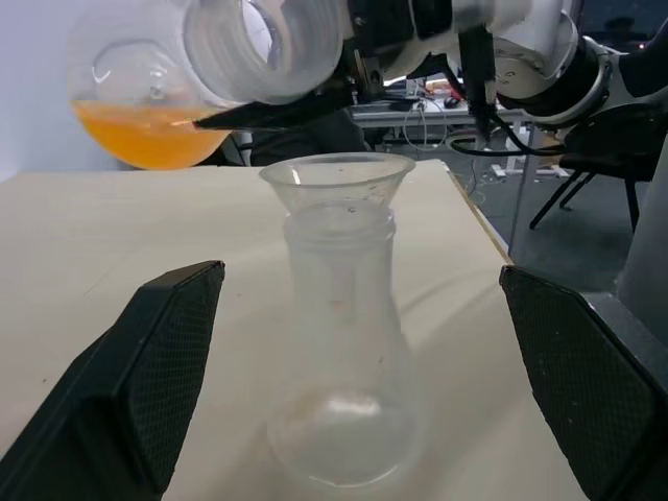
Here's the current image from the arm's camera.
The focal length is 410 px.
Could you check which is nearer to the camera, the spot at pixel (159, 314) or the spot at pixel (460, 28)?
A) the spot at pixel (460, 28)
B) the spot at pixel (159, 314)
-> B
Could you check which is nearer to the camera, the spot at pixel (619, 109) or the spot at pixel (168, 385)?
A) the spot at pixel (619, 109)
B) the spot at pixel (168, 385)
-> B
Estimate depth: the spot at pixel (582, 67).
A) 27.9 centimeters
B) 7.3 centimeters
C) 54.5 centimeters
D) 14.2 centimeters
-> A
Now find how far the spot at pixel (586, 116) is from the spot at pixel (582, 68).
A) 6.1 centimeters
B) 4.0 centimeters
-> B
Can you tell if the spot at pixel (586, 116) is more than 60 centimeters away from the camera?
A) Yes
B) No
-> B
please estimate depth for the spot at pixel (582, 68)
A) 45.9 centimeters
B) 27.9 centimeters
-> B
